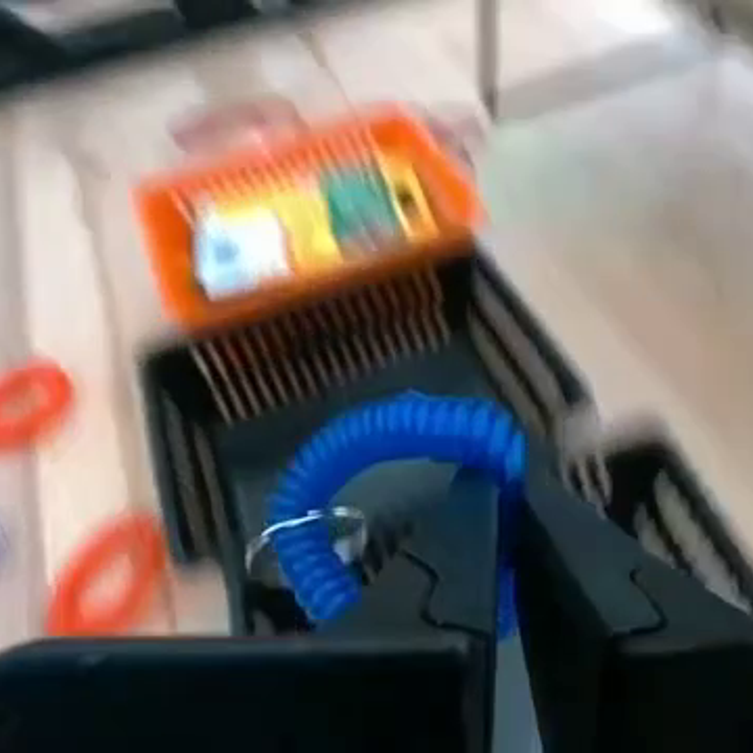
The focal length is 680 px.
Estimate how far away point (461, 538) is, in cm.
7.9
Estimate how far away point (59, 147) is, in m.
0.50
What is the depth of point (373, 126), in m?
0.38
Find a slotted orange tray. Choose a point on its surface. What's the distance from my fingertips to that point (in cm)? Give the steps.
Where the fingertips would meet: at (493, 500), depth ≈ 10.9 cm
Slotted orange tray: at (383, 128), depth ≈ 37.7 cm
Ahead = object depth - fingertip depth = 37.7 - 10.9 = 26.8 cm
Right of the fingertips ≈ -3.5 cm
Down from the fingertips ≈ -16.1 cm
Distance = sqrt(ahead^2 + right^2 + down^2) = sqrt(26.8^2 + (-3.5)^2 + (-16.1)^2) = 31.5 cm
